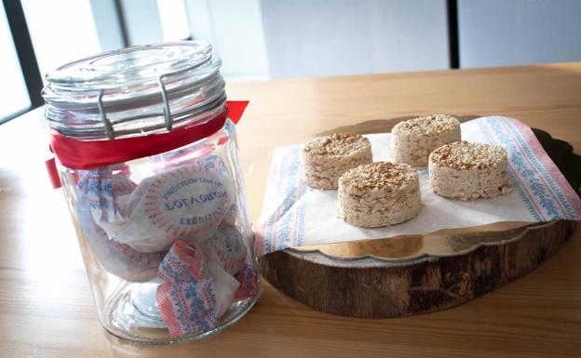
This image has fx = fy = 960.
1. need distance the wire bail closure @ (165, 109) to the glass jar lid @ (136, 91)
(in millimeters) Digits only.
18
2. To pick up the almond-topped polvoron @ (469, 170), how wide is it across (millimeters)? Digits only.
52
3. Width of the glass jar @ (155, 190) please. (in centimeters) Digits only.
9.5
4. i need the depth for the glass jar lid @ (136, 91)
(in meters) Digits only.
0.507
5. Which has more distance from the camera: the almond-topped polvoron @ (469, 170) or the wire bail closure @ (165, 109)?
almond-topped polvoron
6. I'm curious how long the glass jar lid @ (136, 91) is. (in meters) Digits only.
0.095
